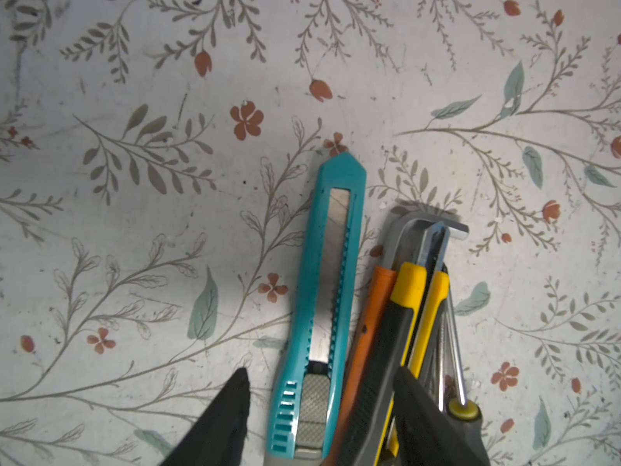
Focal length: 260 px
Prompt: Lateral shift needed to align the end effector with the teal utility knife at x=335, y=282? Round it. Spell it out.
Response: right one centimetre

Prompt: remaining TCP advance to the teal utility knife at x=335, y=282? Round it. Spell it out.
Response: five centimetres

